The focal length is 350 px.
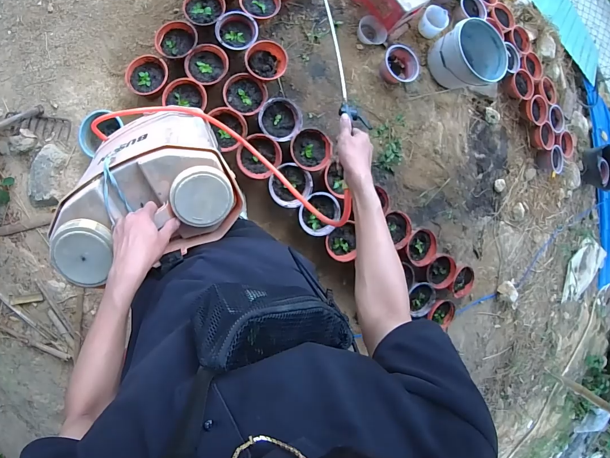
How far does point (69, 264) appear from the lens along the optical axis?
1.719 feet

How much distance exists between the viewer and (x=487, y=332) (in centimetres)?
197.7

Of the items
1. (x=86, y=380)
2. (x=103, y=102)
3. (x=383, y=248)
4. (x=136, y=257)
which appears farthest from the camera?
(x=103, y=102)

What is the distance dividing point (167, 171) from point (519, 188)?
76.91 inches

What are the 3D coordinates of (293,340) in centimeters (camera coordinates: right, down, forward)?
(-0.9, 12.2, 37.1)

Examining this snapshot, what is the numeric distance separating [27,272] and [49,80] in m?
0.889

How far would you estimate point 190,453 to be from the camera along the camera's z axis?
0.669ft

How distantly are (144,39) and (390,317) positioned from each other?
1434 millimetres

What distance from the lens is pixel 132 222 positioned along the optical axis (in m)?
0.487

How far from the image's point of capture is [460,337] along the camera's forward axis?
1.932 meters

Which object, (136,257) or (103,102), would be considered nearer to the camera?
(136,257)

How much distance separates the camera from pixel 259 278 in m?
0.501

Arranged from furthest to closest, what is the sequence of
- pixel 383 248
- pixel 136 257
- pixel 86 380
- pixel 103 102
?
pixel 103 102
pixel 383 248
pixel 136 257
pixel 86 380

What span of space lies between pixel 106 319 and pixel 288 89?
4.075 feet

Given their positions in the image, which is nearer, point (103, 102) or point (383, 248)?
point (383, 248)

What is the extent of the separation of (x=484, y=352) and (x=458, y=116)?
4.901ft

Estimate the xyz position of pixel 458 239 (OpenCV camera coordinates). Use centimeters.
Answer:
(82.7, 6.4, 174.7)

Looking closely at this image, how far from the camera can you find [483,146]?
1654mm

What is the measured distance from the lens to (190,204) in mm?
553

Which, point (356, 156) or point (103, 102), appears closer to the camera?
point (356, 156)

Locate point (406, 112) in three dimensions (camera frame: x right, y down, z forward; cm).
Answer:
(49.4, -52.6, 153.5)

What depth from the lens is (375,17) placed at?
1334mm

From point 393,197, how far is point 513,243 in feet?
3.116
